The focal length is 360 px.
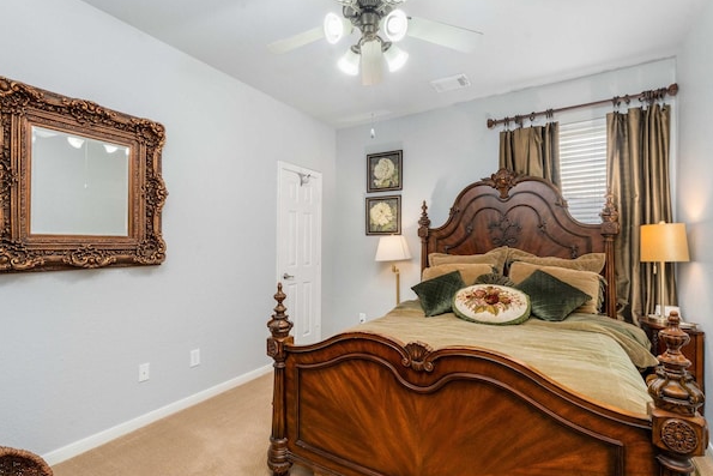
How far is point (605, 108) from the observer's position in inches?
121

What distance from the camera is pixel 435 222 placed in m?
3.84

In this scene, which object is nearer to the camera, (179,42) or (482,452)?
(482,452)

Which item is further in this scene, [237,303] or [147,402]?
[237,303]

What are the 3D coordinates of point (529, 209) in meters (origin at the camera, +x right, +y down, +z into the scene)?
(1.50, -0.25, 3.19)

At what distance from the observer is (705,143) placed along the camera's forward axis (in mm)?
2287

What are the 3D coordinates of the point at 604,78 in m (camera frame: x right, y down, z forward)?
(2.05, -1.32, 3.06)

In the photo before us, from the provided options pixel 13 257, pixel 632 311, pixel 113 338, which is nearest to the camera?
pixel 13 257

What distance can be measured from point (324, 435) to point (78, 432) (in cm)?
155

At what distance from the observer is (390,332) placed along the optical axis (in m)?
2.07

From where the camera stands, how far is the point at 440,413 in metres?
1.50

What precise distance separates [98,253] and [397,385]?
195 cm

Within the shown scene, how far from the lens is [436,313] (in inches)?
105

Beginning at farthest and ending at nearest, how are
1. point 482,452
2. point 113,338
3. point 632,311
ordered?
point 632,311 → point 113,338 → point 482,452

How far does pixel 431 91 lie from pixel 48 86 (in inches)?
113

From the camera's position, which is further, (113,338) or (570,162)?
(570,162)

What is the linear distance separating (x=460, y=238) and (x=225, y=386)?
2510 millimetres

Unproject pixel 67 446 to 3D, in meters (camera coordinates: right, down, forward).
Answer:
(-1.69, 1.22, 2.09)

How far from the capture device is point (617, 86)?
3010 millimetres

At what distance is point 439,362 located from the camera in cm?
151

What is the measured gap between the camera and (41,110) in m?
1.99

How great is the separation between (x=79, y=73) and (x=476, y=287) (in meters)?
2.92

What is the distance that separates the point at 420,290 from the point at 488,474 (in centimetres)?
157
